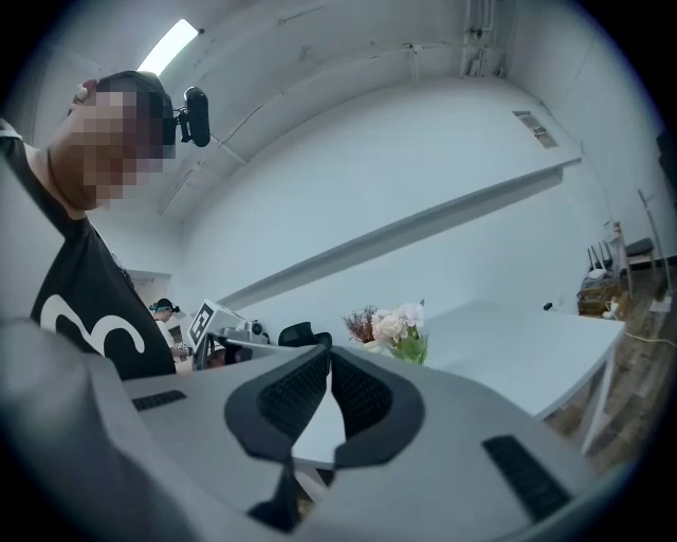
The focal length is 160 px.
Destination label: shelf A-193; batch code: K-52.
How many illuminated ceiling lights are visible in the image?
There is one illuminated ceiling light visible.
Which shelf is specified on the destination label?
Shelf A-193.
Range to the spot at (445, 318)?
Approx. 884 millimetres.
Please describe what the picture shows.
The picture shows a fisheye view past a gripper's dark jaws into a white-walled room, with a person wearing a head-mounted device on the left and flowers near a white table.
